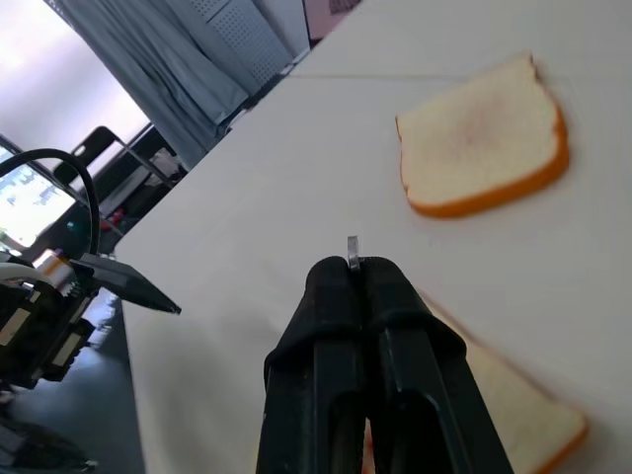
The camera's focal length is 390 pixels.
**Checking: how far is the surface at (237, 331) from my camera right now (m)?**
The depth is 0.305 m.

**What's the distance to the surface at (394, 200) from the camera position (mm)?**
I'd estimate 294 mm.

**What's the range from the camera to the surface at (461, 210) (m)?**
About 0.238 m.

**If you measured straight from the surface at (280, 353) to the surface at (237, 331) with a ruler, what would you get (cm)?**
Roughly 25.2 cm in a straight line.

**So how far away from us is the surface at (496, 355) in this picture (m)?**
The camera is 0.182 m from the surface at (496, 355).

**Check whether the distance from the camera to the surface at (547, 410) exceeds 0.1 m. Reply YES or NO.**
YES

